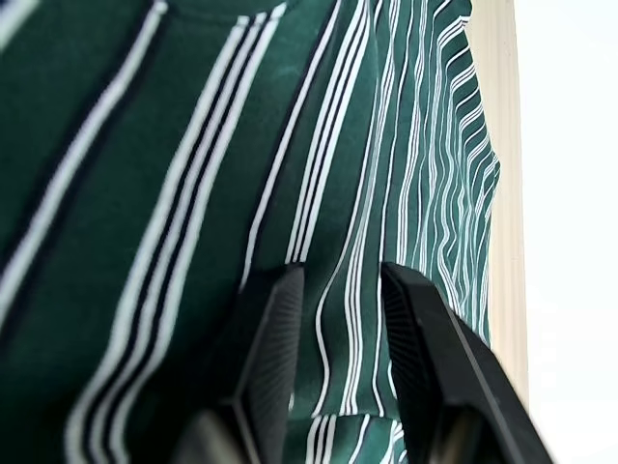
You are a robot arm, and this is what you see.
Between point <312, 317> and point <383, 248>, which is at greater depth? Point <383, 248>
i need the depth for point <249, 246> 3.5 inches
How far away does point <98, 429> sit from the point where this was shot? 2.6 inches
Which is more close to camera, point <295, 155> or point <203, 142>? Point <203, 142>
For the log: distance between point <98, 429> and point <203, 142>? 2.9 inches
